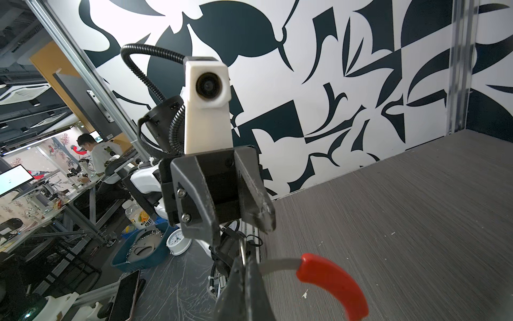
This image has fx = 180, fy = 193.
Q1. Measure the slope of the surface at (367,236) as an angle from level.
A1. 0 deg

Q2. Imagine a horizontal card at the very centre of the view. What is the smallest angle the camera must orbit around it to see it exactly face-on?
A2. 63 deg

